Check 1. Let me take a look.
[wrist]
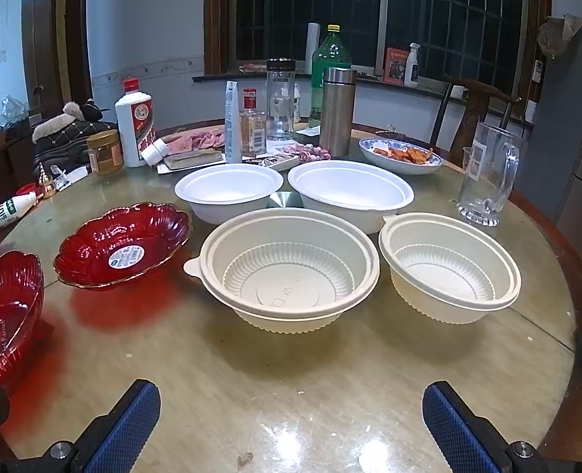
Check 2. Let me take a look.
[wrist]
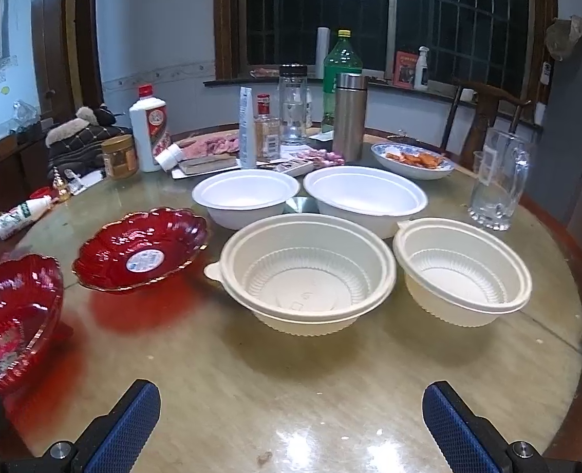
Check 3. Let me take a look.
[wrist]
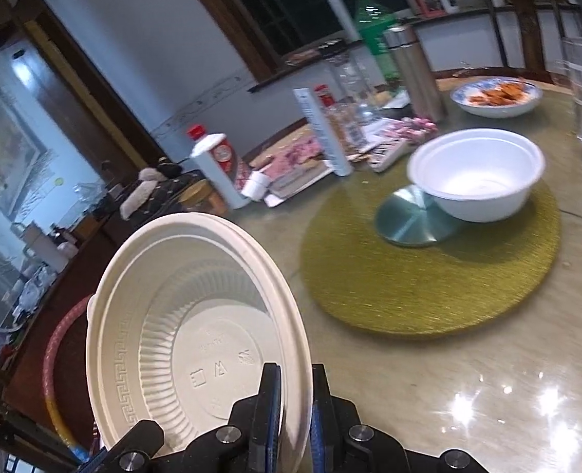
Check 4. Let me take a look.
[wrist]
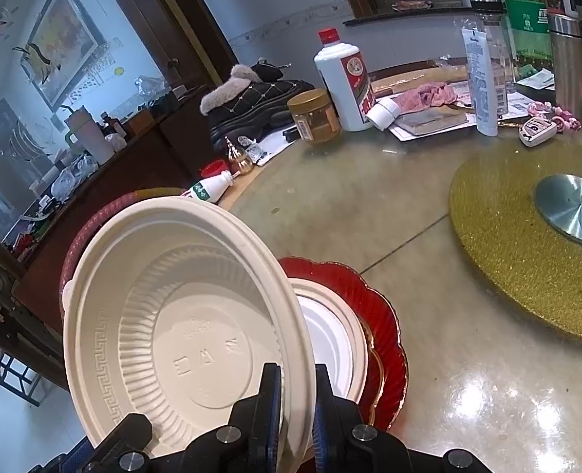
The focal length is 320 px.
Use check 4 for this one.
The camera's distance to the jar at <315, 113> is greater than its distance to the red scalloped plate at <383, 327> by 30.6 centimeters.
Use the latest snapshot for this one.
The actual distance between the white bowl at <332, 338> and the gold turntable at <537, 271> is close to 20.7 centimeters.
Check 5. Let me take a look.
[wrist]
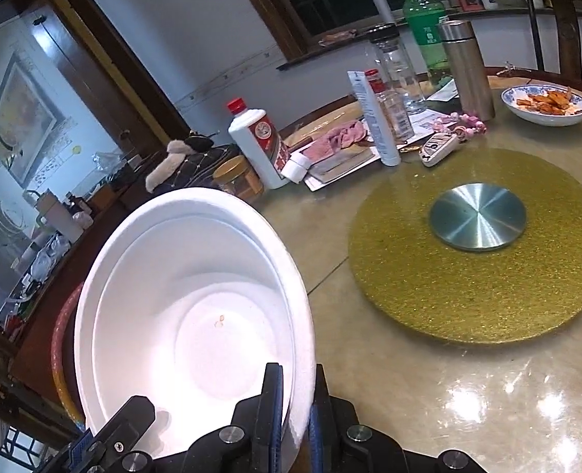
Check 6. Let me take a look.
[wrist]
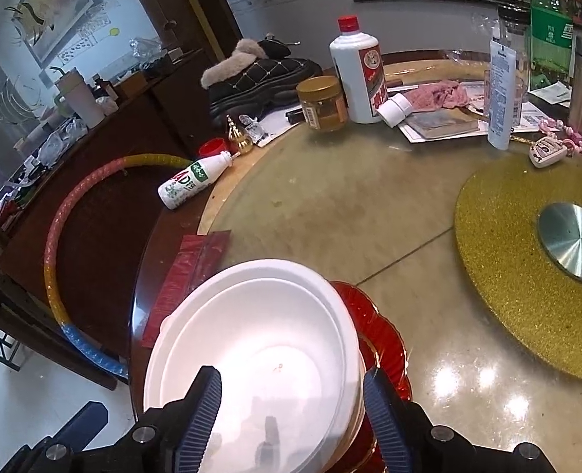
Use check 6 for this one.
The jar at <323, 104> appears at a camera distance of 47.5 centimeters.
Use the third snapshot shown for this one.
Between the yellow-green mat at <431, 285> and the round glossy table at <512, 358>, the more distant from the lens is the yellow-green mat.
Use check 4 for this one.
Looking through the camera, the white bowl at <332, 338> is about 19.1 centimeters away.
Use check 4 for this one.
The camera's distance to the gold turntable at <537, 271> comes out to 22.5 centimeters.
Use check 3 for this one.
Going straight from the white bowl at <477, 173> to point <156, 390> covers 39.6 centimeters.
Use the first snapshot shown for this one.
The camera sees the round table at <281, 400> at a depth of 22.6 centimeters.
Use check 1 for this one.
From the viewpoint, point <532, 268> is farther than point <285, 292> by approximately 10.9 centimeters.
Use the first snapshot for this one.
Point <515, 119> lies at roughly 141.0 centimeters from the camera.
